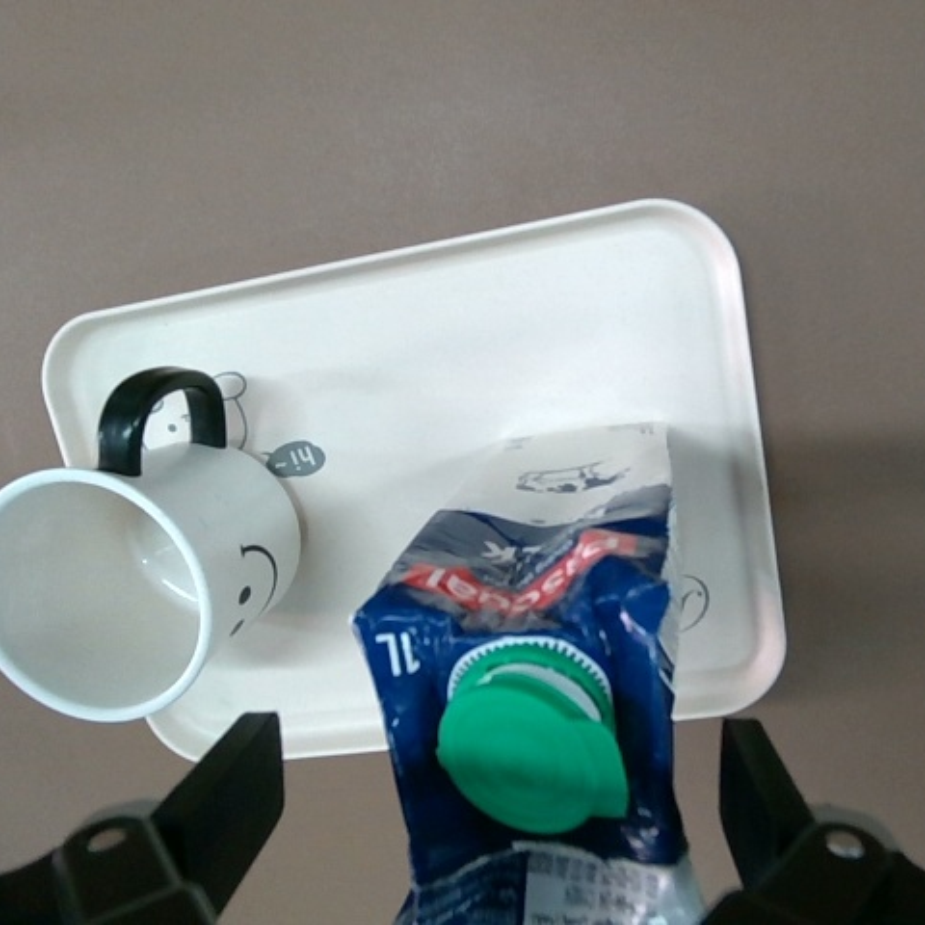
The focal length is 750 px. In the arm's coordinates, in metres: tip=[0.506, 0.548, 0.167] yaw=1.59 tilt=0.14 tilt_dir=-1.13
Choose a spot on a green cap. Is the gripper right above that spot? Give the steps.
Green cap: at (528, 750)
Going straight down, the gripper lands at: (508, 736)
Error right in the picture ≈ 0.010 m
Error up in the picture ≈ 0.015 m
Picture right, in the arm's axes = (cos(yaw), sin(yaw)) = (cos(1.59), sin(1.59)) = (-0.019, 1.000)
Picture up, in the arm's axes = (-sin(yaw), cos(yaw)) = (-1.000, -0.019)
Move = error right * picture right + error up * picture up = 0.010 * (-0.019, 1.000) + 0.015 * (-1.000, -0.019) = (-0.015, 0.010) m
Goal = tip + move = (0.506, 0.548) + (-0.015, 0.010) = (0.491, 0.558) m
Distance to move = sqrt((-0.015)^2 + 0.010^2) = 0.018 m
Lined up (within 0.02 m)? 0.018 < 0.02, so yes
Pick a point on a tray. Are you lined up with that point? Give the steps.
Tray: at (370, 370)
Going straight down, the gripper lands at: (508, 736)
Error right in the picture ≈ -0.091 m
Error up in the picture ≈ 0.072 m
Picture right, in the arm's axes = (cos(yaw), sin(yaw)) = (cos(1.59), sin(1.59)) = (-0.019, 1.000)
Picture up, in the arm's axes = (-sin(yaw), cos(yaw)) = (-1.000, -0.019)
Move = error right * picture right + error up * picture up = -0.091 * (-0.019, 1.000) + 0.072 * (-1.000, -0.019) = (-0.070, -0.092) m
Goal = tip + move = (0.506, 0.548) + (-0.070, -0.092) = (0.436, 0.456) m
Distance to move = sqrt((-0.070)^2 + (-0.092)^2) = 0.116 m
Lined up (within 0.02 m)? 0.116 >= 0.02, so no
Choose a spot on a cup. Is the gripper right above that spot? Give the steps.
Cup: at (110, 577)
Going straight down, the gripper lands at: (508, 736)
Error right in the picture ≈ -0.202 m
Error up in the picture ≈ -0.016 m (measured in the arm's xy plane; from this camera angle, the point appears above the landing spot)
Picture right, in the arm's axes = (cos(yaw), sin(yaw)) = (cos(1.59), sin(1.59)) = (-0.019, 1.000)
Picture up, in the arm's axes = (-sin(yaw), cos(yaw)) = (-1.000, -0.019)
Move = error right * picture right + error up * picture up = -0.202 * (-0.019, 1.000) + (-0.016) * (-1.000, -0.019) = (0.020, -0.202) m
Goal = tip + move = (0.506, 0.548) + (0.020, -0.202) = (0.526, 0.346) m
Distance to move = sqrt(0.020^2 + (-0.202)^2) = 0.203 m
Lined up (within 0.02 m)? 0.203 >= 0.02, so no
